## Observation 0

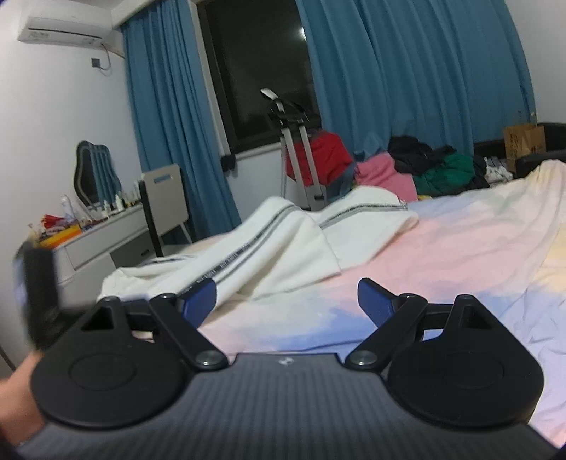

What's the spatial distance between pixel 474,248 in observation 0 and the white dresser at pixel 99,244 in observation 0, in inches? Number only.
59.8
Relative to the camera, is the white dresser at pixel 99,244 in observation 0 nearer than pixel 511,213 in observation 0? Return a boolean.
False
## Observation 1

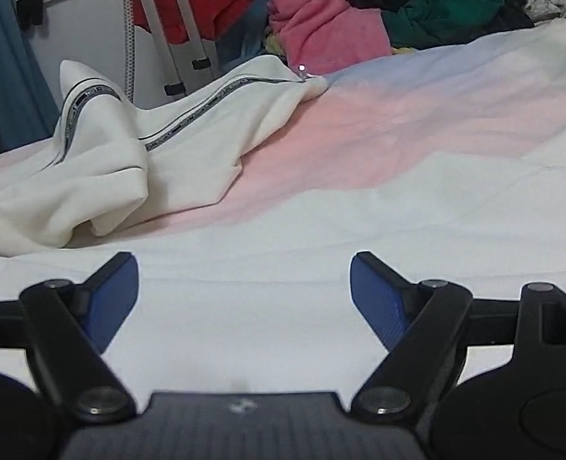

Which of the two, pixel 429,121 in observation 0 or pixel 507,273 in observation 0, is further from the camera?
pixel 429,121 in observation 0
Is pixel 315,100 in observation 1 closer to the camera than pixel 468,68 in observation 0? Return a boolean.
True
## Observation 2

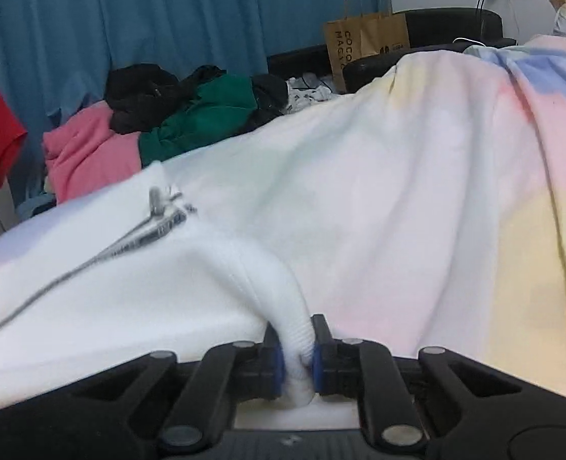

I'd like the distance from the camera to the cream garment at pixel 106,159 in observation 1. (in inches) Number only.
16.3
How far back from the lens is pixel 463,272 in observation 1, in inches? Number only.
12.0
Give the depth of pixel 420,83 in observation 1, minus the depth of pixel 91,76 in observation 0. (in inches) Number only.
-33.6
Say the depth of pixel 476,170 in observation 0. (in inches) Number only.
40.9
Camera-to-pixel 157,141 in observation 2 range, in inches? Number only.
35.6
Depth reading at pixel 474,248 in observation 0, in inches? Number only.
16.3
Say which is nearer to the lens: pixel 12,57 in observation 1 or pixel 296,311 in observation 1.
pixel 296,311 in observation 1
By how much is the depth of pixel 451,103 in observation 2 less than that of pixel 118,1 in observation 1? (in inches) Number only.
48.5
